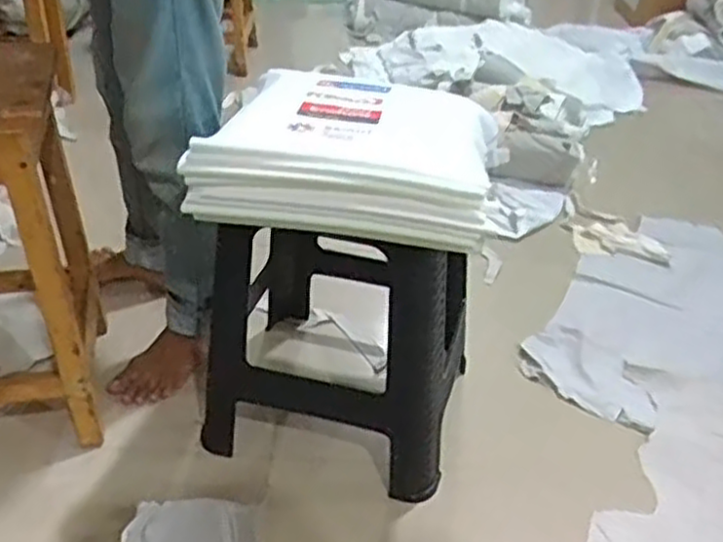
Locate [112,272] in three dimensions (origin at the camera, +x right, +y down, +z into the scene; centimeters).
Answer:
(-46.6, 0.3, 144.3)

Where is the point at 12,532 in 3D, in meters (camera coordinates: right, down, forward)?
(-0.462, 0.346, 1.019)

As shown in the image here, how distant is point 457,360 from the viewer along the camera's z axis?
50.05 inches

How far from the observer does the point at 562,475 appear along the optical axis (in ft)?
3.786

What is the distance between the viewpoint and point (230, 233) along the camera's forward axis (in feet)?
3.067

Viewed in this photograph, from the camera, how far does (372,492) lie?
109.2 centimetres

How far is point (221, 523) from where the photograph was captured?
3.308ft

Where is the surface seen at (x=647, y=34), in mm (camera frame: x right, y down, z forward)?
(823, -680, 2216)

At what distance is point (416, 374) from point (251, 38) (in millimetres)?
1502

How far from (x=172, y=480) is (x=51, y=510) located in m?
0.164

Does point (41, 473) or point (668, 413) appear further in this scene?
point (668, 413)

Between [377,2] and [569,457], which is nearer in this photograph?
[569,457]

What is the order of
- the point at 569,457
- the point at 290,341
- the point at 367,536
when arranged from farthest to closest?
the point at 290,341 → the point at 569,457 → the point at 367,536

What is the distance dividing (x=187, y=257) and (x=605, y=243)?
2.982 ft

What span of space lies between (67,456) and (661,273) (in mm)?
1162

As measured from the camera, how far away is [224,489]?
109.5 centimetres

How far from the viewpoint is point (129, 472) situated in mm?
1106

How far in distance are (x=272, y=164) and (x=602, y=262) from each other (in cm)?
95.6

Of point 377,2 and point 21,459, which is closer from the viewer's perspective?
point 21,459

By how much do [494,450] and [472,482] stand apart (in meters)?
0.072

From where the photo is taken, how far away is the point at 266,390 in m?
1.070

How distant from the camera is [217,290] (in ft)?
3.320

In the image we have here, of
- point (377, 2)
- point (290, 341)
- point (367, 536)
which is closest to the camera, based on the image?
point (367, 536)
